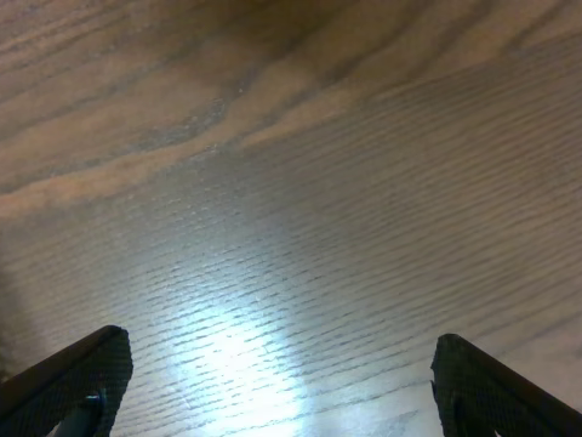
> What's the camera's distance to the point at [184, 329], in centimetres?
22.3
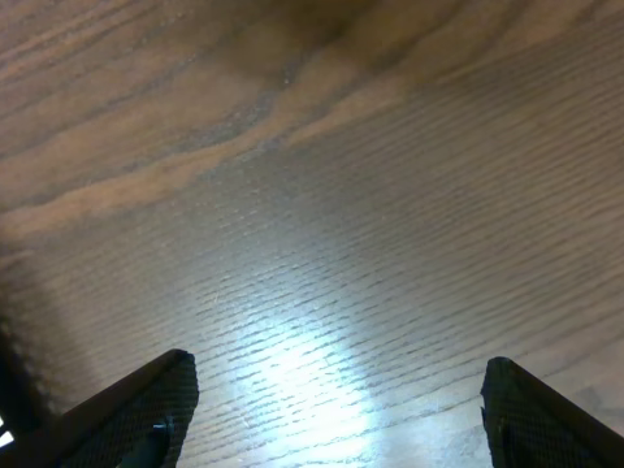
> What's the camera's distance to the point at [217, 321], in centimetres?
22.4
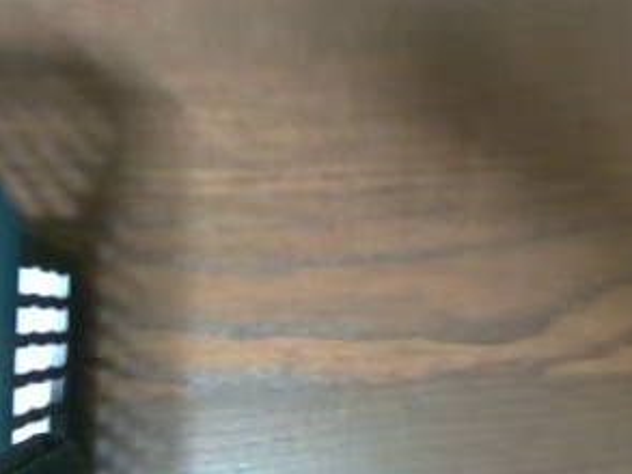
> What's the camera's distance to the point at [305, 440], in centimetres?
27.3
